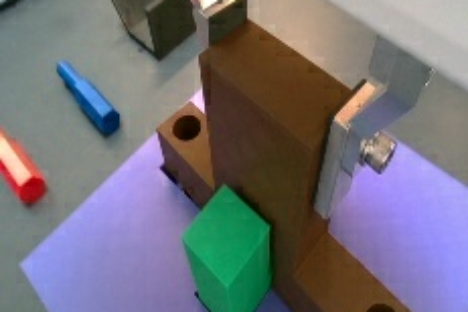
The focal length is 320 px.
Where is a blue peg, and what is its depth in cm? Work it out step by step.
Position in the image: (86, 94)
Edges: (78, 105), (96, 88)
Apparent size = sqrt((96 - 78)^2 + (105 - 88)^2) = 25 px
Physical size ≈ 2.5 cm
Distance from the camera = focal length * physical size / apparent size = 320 * 2.5 / 25 = 32.0 cm
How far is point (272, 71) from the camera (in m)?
0.13
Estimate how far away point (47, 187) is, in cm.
29.8
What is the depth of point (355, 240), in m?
0.21
